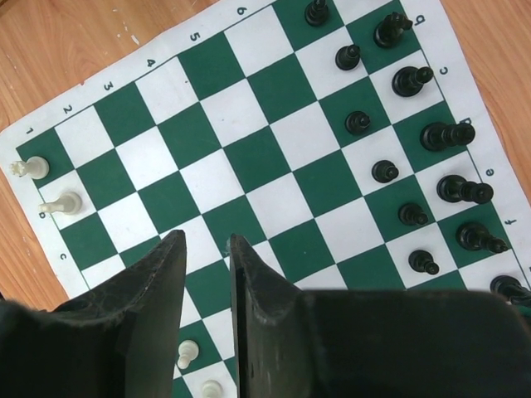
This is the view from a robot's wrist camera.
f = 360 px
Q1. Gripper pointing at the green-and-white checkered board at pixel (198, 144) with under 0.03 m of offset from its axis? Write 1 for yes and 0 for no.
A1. 0

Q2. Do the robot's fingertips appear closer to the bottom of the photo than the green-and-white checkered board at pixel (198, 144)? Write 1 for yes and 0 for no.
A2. 1

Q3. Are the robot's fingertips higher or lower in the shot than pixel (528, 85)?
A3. lower

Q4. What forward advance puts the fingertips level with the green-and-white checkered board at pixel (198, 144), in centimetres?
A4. 11.5 cm

